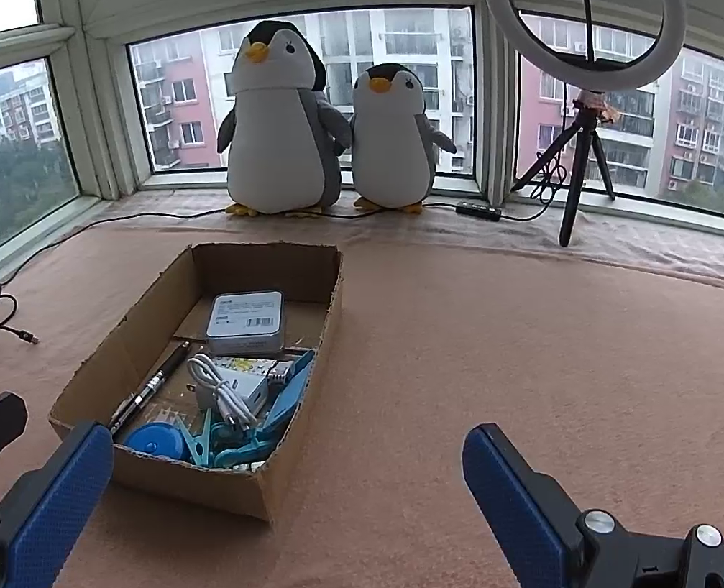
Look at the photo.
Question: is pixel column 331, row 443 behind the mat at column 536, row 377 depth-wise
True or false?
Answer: False.

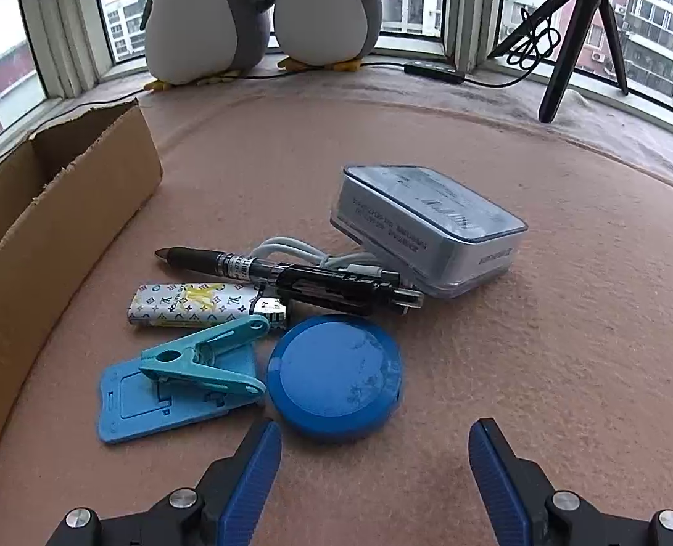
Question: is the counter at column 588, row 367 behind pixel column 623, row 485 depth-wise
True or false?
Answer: True.

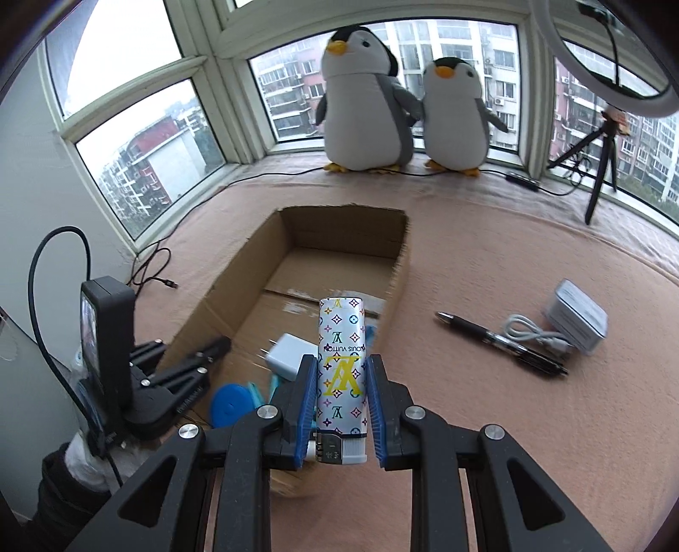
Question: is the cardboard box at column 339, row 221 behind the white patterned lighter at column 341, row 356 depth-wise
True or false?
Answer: True.

